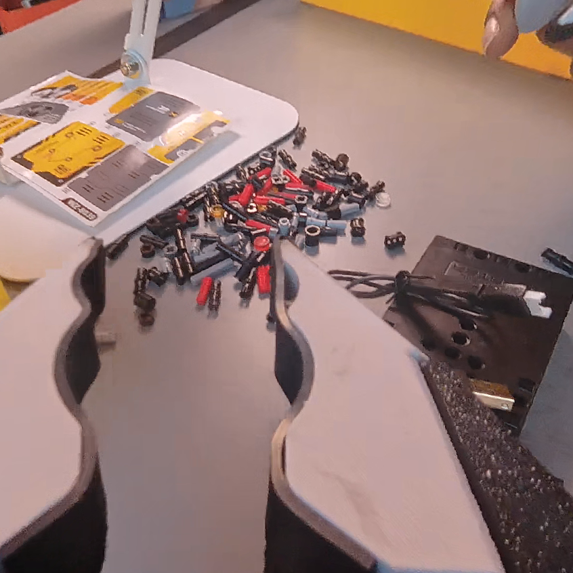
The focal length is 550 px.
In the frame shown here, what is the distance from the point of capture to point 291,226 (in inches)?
11.37

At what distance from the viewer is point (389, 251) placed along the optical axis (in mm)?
285

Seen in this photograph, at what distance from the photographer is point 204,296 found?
253 millimetres

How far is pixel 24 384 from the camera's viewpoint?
83 mm

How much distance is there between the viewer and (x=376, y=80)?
41.3cm
